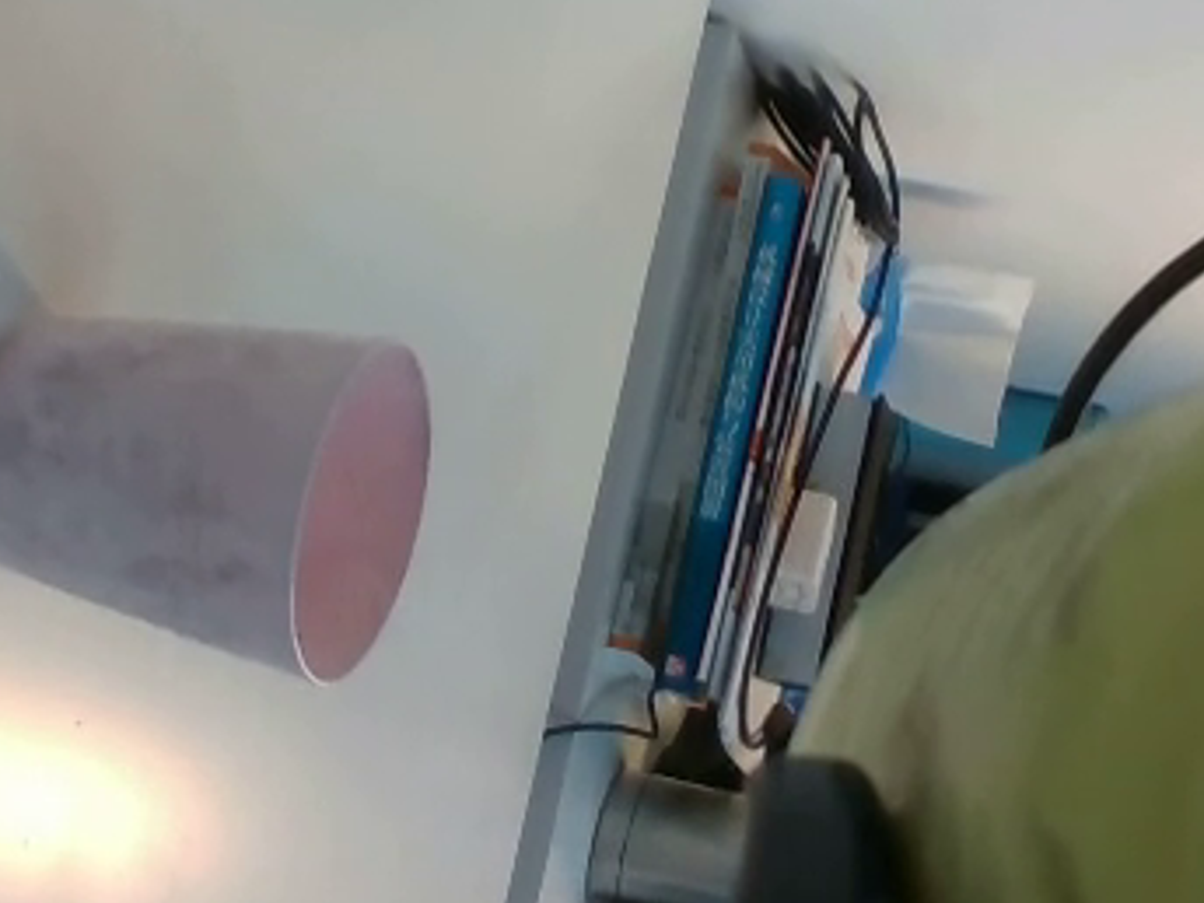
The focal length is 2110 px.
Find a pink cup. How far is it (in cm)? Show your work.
Position in the image: (208, 491)
Edge pixels: (151, 622), (224, 326)
Size in the image = √((224 - 151)² + (622 - 326)²) = 305 px
Physical size ≈ 6.6 cm
Depth = focal length · physical size / size in the image = 2110 · 6.6 / 305 = 45.7 cm
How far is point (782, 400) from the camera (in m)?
1.083
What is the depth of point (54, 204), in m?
0.488
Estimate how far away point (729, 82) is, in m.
1.076
